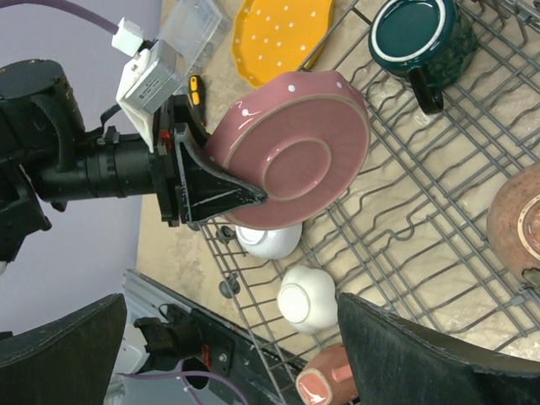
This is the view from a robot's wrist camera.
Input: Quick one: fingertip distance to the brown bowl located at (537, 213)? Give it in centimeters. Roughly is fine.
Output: 30
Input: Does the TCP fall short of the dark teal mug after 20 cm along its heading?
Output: yes
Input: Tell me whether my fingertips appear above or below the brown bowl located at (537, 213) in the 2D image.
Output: below
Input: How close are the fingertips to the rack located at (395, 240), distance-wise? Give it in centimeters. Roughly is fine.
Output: 37
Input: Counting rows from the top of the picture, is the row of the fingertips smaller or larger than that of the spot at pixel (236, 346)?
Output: smaller
